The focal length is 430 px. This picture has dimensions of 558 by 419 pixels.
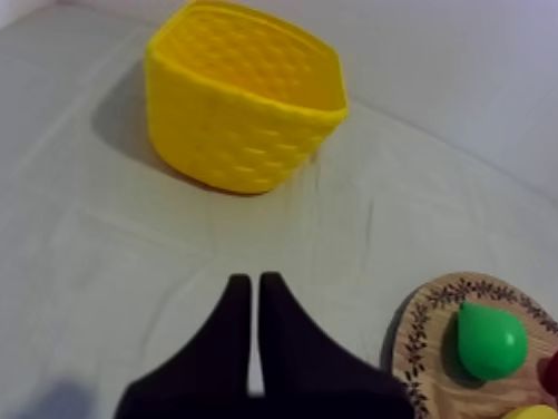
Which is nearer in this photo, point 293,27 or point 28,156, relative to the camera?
point 28,156

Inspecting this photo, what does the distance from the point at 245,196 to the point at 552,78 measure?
567mm

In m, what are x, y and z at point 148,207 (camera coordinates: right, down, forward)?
(-0.118, -0.002, 0.379)

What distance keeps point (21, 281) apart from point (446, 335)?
37.4 cm

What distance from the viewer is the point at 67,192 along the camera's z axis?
35.6cm

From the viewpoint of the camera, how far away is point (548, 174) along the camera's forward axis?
70.4cm

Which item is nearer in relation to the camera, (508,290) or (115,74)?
(508,290)

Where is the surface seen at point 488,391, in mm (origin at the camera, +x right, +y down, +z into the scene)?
(199, 169, 344)

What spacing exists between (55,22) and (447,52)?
0.62 meters

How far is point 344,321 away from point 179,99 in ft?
0.78

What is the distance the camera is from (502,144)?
687mm

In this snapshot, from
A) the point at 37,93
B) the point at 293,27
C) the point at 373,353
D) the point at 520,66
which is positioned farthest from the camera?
the point at 520,66

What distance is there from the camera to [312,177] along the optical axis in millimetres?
503

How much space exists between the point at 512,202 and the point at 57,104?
689 mm

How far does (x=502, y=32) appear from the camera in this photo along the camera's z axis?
0.57 metres

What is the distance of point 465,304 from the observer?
0.40m

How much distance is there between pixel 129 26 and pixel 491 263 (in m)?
0.64

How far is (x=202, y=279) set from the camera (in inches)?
13.71

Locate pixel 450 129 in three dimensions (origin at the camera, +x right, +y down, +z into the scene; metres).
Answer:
(0.295, -0.136, 0.690)

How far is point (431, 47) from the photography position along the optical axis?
61.2cm

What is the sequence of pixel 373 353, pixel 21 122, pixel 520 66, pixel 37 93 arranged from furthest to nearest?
pixel 520 66
pixel 37 93
pixel 21 122
pixel 373 353

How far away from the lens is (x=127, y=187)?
1.270 feet
